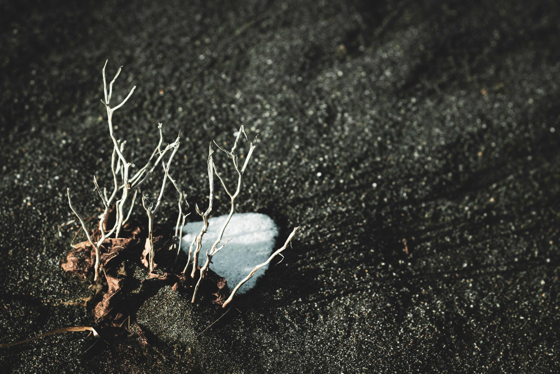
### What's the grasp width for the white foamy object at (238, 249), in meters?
0.038 m

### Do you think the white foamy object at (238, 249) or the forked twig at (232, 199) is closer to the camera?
The forked twig

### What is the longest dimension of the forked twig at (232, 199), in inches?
2.7 in

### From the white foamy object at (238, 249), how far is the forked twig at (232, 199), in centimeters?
5.3 cm

